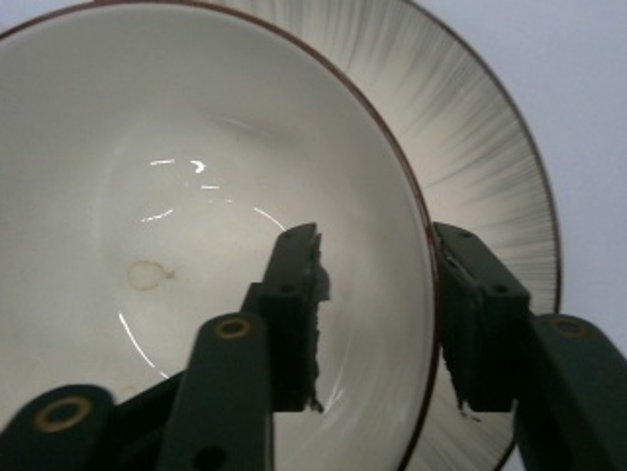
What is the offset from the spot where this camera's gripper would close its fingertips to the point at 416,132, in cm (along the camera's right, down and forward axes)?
(1.8, -4.0, 2.5)

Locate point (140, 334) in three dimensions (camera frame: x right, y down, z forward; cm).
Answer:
(-5.7, 3.2, 14.3)

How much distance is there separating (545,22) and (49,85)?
15.8cm

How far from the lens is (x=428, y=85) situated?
0.429ft

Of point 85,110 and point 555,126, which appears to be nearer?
point 85,110

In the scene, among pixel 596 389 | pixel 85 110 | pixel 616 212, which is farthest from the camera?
pixel 616 212

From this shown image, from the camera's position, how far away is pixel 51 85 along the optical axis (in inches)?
3.88

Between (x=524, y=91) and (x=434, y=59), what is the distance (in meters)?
0.04

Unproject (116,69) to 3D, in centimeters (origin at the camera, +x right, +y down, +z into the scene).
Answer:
(-4.6, -3.9, 10.1)

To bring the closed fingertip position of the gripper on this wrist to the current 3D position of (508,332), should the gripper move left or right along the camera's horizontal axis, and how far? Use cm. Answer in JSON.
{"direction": "right", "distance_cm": 1.8}

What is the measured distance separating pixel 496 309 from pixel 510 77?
0.11 meters

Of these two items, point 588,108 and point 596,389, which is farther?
point 588,108

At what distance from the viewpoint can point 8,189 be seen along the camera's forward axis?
110 mm

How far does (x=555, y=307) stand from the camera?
0.11m

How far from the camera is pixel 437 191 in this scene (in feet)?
0.44

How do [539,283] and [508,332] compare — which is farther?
[539,283]

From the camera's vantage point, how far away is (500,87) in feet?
0.38

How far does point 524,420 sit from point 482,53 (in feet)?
0.42

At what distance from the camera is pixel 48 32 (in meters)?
0.09

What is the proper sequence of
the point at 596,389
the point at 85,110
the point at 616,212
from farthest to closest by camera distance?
the point at 616,212
the point at 85,110
the point at 596,389

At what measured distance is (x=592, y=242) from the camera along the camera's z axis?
0.14 metres

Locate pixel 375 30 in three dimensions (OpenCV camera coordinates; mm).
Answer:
(20, -64, 132)

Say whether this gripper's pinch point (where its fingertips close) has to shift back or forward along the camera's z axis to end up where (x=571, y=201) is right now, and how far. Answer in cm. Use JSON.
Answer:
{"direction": "forward", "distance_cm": 2.7}

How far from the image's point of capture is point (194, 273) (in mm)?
141

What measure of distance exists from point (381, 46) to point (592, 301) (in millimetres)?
107

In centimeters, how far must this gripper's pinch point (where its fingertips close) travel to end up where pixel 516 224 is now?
4.4

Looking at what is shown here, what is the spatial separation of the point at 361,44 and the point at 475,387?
109mm
